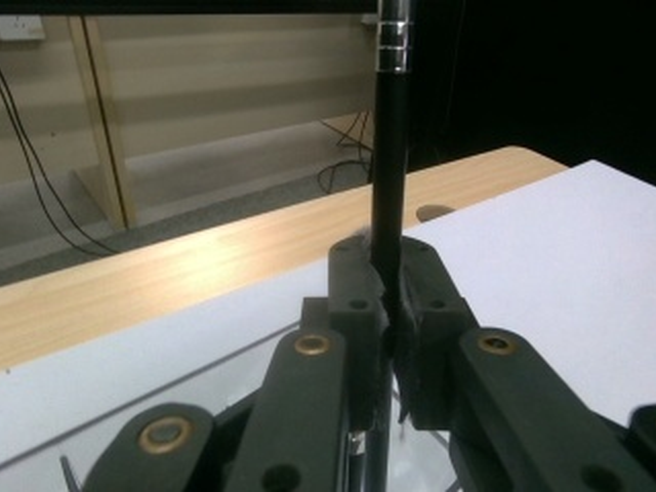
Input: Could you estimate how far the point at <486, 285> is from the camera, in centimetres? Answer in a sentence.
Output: The z-distance from the camera to the point at <486, 285> is 32.1 cm.
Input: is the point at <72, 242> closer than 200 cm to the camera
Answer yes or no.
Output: yes
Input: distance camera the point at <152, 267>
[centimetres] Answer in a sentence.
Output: The point at <152, 267> sits 33.5 cm from the camera.
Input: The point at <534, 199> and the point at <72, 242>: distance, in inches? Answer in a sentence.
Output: In the real scene, the point at <534, 199> and the point at <72, 242> are separated by 54.0 in, point to point.
